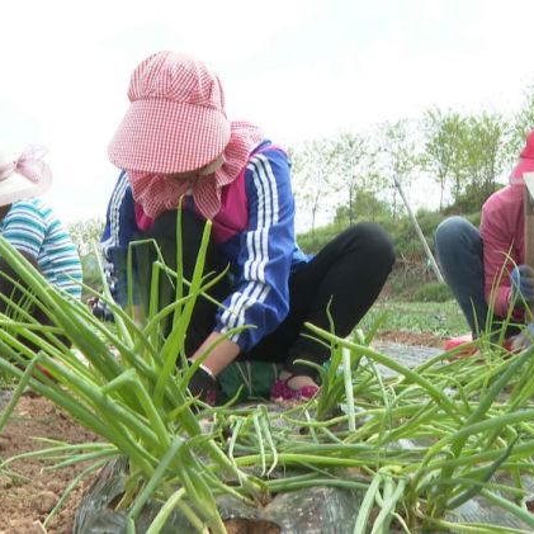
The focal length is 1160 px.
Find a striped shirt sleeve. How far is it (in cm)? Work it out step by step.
Position in the image: (261, 254)
Edge pixels: (249, 348), (277, 150)
Apparent span = sqrt((277 - 249)^2 + (348 - 150)^2) = 200 px
True span ≈ 50.1 cm
Distance from the camera = focal length * true span / apparent span = 1160 * 50.1 / 200 = 290.6 cm
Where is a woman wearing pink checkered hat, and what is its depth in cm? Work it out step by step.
Position in the image: (242, 230)
Edge pixels: (131, 80), (316, 392)
Apparent span = sqrt((316 - 131)^2 + (392 - 80)^2) = 363 px
True span ≈ 94.1 cm
Distance from the camera = focal length * true span / apparent span = 1160 * 94.1 / 363 = 300.7 cm
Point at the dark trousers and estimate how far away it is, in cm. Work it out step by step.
Position in the image: (308, 289)
Edge pixels: (143, 279), (377, 294)
Apparent span = sqrt((377 - 143)^2 + (294 - 279)^2) = 234 px
True span ≈ 64.9 cm
Distance from the camera = focal length * true span / apparent span = 1160 * 64.9 / 234 = 321.7 cm
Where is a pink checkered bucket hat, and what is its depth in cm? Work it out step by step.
Position in the image: (171, 117)
Edge pixels: (143, 171), (199, 61)
Apparent span = sqrt((199 - 143)^2 + (171 - 61)^2) = 123 px
True span ≈ 30.0 cm
Distance from the camera = focal length * true span / apparent span = 1160 * 30.0 / 123 = 282.9 cm
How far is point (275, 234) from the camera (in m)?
2.95
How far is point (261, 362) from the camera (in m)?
3.26
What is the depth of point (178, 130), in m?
2.77
